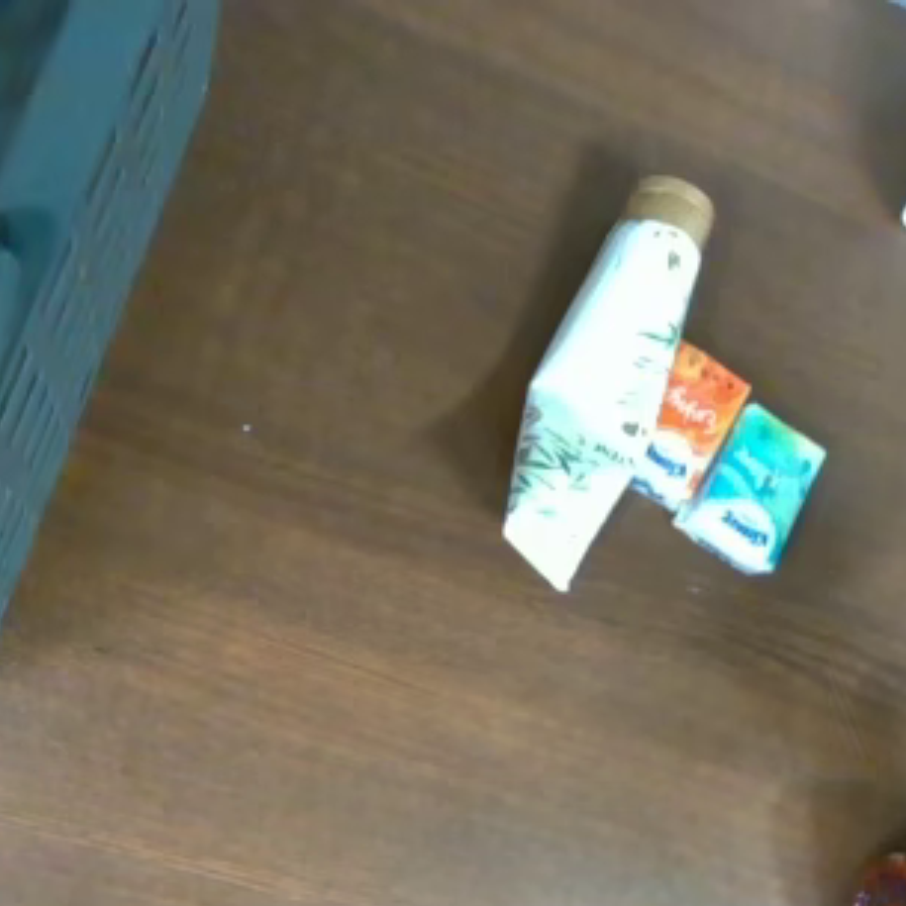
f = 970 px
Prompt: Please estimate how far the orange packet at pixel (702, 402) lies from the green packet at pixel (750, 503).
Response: 2.2 inches

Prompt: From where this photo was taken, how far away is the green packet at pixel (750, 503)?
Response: 19.3 inches

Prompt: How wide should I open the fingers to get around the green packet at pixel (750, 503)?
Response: 2.0 inches

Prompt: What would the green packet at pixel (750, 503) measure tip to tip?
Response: 3.0 inches

